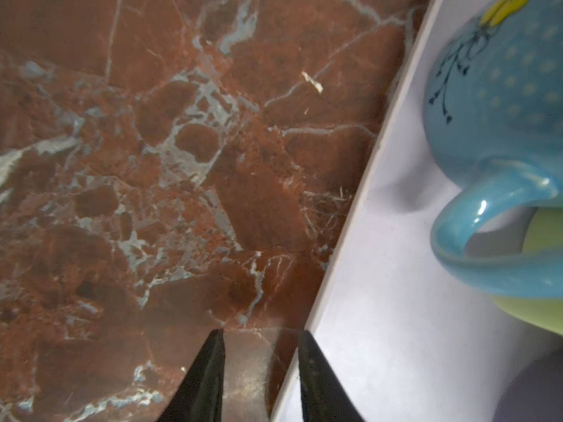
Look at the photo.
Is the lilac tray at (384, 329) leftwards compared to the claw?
No
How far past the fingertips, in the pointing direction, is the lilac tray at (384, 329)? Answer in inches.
Around 0.6 in forward.
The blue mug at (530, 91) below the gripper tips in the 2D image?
No.
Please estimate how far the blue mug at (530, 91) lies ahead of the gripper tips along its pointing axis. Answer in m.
Approx. 0.020 m.
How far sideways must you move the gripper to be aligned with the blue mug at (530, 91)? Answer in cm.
About 8.5 cm right, I think.
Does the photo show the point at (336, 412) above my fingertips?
No.
